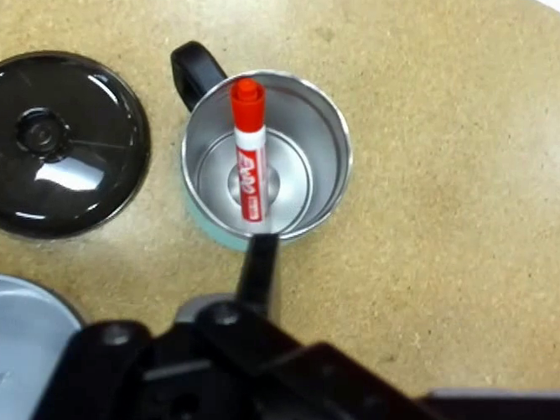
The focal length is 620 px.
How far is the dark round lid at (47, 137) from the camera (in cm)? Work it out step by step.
Real size ≈ 11.4 cm
Edge pixels: (47, 52), (47, 237)
Size in pixels = 237 - 52 = 185 px
Distance = focal length * real size / size in pixels = 620 * 11.4 / 185 = 38.2 cm
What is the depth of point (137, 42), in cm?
40.8
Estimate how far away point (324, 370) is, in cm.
9.2
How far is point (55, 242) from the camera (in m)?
0.384
